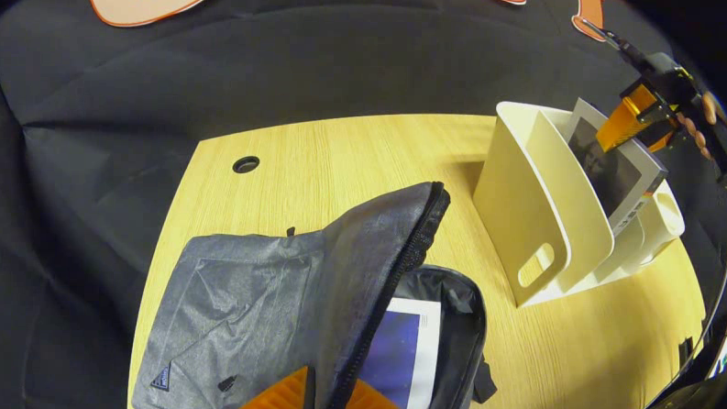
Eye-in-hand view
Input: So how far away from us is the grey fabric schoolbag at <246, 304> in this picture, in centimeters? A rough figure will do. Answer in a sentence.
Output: The grey fabric schoolbag at <246, 304> has a depth from the camera of 30 cm.
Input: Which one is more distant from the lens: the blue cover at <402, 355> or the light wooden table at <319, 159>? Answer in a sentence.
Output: Looking at the blue cover at <402, 355> and the light wooden table at <319, 159>, the one further back is the light wooden table.
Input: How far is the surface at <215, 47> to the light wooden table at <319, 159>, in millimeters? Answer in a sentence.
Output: In the real scene, the surface at <215, 47> and the light wooden table at <319, 159> are separated by 317 mm, point to point.
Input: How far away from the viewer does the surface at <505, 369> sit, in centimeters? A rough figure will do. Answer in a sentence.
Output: From the viewpoint of this photo, the surface at <505, 369> is 27 cm away.
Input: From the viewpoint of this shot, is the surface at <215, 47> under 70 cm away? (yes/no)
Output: Yes
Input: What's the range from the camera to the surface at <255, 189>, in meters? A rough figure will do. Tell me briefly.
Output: The depth of the surface at <255, 189> is 0.50 m.
